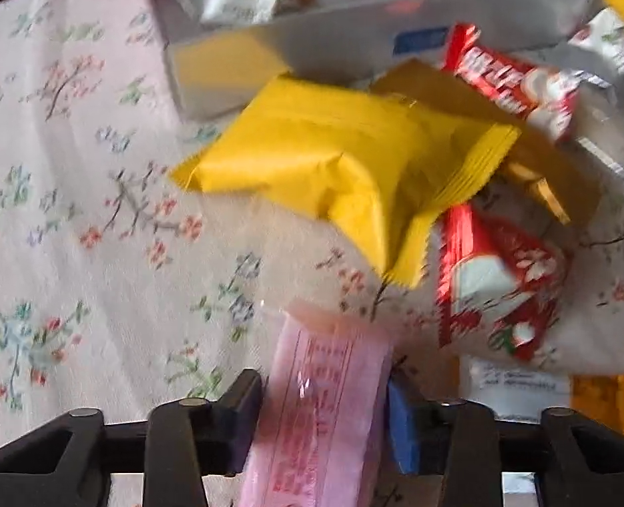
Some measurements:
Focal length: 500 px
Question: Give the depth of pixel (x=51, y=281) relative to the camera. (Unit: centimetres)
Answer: 19.1 cm, roughly.

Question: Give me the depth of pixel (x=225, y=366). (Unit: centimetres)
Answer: Maybe 17.4 cm.

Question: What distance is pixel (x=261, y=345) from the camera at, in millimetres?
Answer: Close to 178 mm.

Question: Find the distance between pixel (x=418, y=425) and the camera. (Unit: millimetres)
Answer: 97 mm.

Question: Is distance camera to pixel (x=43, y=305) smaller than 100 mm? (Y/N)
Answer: N

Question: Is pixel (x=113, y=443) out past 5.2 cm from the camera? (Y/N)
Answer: Y

